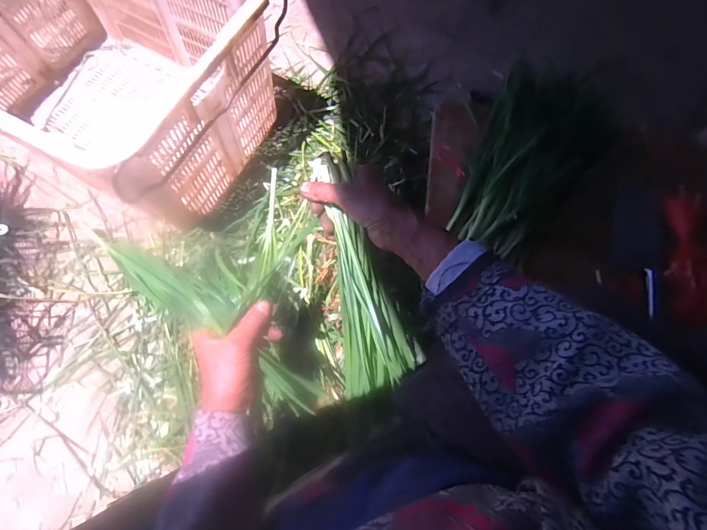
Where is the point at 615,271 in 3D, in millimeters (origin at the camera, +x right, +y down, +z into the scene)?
(446, 11, 640)

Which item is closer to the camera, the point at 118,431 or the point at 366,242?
the point at 366,242

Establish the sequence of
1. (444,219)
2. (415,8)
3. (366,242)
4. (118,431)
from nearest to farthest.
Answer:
(366,242), (444,219), (118,431), (415,8)

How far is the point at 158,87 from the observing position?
1.03m

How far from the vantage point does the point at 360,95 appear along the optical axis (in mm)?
1073

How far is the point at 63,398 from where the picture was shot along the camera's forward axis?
78.6 centimetres

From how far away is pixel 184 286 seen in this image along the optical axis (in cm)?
84.6

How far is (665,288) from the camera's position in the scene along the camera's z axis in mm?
624

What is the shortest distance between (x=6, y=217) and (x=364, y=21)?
3.712 feet

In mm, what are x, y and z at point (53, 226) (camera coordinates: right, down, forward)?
(-728, -93, 915)

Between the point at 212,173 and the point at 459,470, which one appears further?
the point at 212,173

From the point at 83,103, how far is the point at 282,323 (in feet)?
2.94

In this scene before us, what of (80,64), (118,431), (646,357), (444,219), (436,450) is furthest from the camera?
(80,64)

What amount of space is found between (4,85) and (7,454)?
884mm

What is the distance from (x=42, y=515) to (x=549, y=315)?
966 millimetres

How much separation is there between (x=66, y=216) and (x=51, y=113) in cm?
30.8

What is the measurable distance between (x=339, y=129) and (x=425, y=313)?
756 millimetres

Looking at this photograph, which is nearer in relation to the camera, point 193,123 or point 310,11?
point 193,123

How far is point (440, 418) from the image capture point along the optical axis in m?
0.37

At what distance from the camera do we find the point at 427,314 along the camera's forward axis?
0.39 m

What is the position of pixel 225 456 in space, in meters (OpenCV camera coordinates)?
(-0.123, 0.183, 0.361)

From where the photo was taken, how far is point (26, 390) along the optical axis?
2.566ft

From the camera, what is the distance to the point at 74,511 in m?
0.72
